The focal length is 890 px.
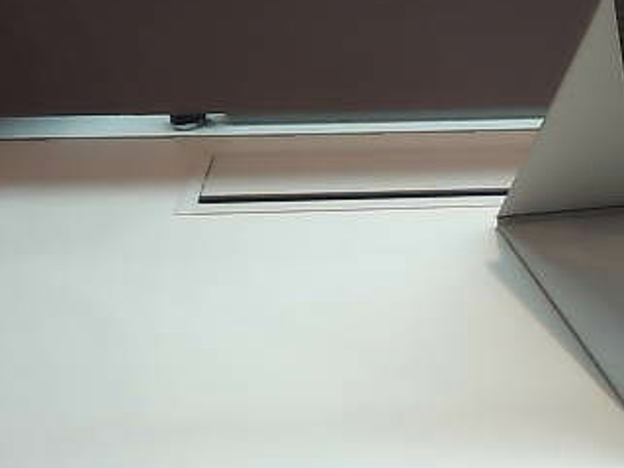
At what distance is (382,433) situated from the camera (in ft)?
1.201

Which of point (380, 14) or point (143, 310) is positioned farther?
point (380, 14)

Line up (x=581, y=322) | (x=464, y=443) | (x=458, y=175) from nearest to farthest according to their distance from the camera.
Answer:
(x=464, y=443), (x=581, y=322), (x=458, y=175)

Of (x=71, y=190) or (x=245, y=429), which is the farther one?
(x=71, y=190)

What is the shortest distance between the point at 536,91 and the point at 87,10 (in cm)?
33.3

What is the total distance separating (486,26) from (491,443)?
39.0cm

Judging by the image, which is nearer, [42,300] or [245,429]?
[245,429]

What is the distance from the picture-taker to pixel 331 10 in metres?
0.655

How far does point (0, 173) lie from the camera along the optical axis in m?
0.653

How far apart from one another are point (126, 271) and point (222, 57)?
0.226m

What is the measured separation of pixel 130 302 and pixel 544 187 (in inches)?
9.45

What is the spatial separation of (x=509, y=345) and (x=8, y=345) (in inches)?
9.48

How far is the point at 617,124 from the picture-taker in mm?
442

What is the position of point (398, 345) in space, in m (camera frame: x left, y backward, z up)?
(-0.041, -0.426, -0.054)

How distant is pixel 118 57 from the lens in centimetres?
67.7

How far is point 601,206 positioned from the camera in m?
0.545

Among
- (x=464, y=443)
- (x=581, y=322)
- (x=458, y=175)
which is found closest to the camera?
(x=464, y=443)

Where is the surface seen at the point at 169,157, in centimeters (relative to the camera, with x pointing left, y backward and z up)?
(10.3, -67.1, 5.5)

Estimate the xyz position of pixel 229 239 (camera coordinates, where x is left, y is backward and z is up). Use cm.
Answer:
(4.9, -54.1, -0.4)

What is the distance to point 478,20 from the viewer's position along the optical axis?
0.655m

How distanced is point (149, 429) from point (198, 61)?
36.4cm

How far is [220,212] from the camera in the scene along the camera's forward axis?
0.578 meters

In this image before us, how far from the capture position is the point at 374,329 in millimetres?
440
